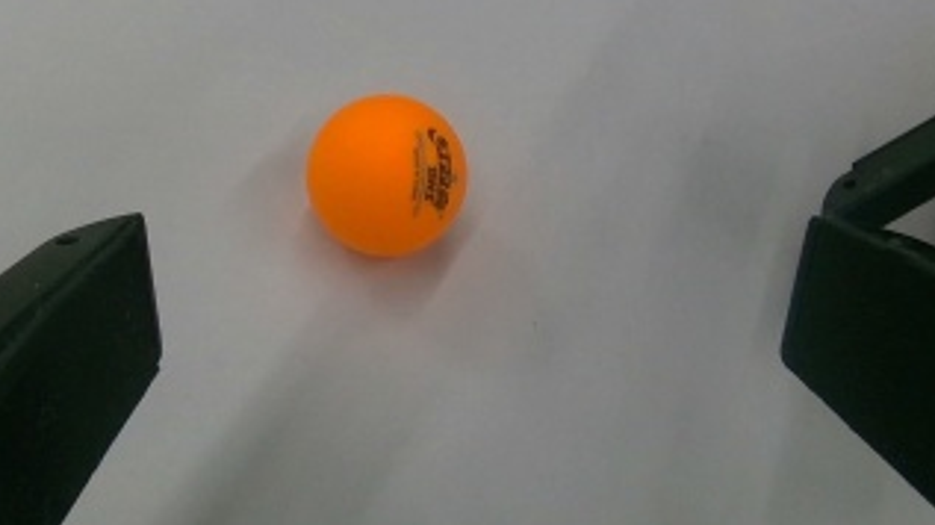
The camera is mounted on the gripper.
1. Check whether the width of the orange ball is under 5 cm. (Y/N)
Y.
2. What's the depth to the orange ball?
~14.4 cm.
